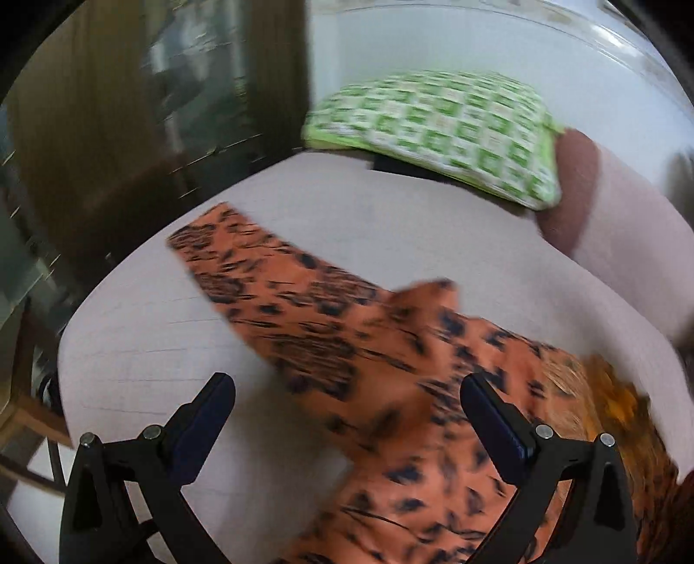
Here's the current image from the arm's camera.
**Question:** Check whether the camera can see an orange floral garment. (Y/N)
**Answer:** Y

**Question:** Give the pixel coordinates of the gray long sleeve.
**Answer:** not in this picture

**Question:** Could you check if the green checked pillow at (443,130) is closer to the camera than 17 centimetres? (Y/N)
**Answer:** N

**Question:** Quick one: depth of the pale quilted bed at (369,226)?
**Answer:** 35.5 centimetres

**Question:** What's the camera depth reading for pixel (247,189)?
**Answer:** 44.4 centimetres

